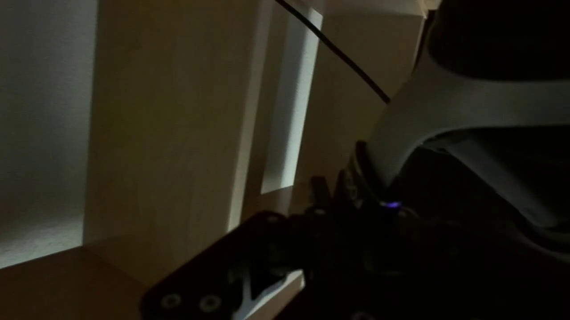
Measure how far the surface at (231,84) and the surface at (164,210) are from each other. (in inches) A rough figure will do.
It comes to 5 inches.
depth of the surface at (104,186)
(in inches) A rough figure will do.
The surface at (104,186) sits about 13 inches away.
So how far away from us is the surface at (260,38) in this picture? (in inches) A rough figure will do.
Roughly 10 inches from the viewpoint.
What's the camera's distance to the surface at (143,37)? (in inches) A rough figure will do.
The depth is 12 inches.
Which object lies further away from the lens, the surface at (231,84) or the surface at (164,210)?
I think the surface at (164,210).
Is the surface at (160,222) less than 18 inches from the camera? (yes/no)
yes
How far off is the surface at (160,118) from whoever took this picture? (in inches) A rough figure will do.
I'd estimate 12 inches.
